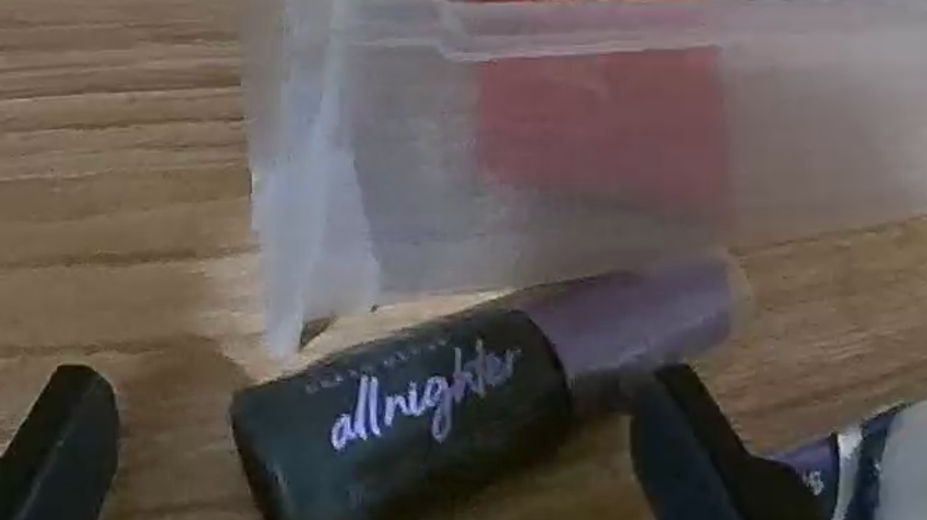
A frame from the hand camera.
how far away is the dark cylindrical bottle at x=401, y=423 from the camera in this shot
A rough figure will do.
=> 11 cm
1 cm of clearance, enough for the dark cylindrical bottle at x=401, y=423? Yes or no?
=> no
